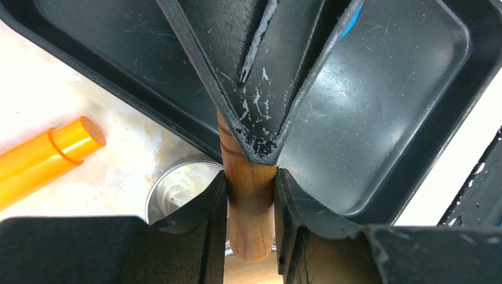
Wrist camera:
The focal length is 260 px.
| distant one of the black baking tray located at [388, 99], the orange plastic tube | The black baking tray. |
